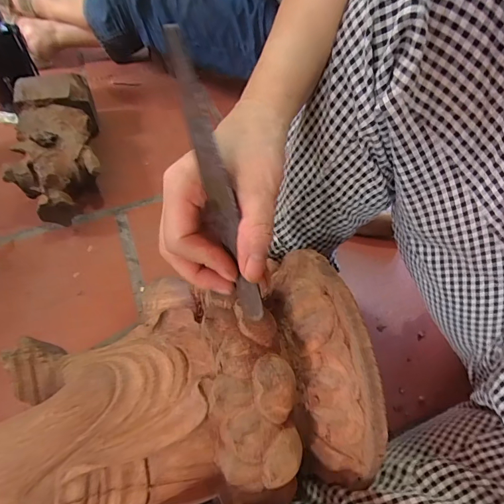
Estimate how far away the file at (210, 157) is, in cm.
22.4
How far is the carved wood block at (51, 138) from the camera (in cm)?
70.5
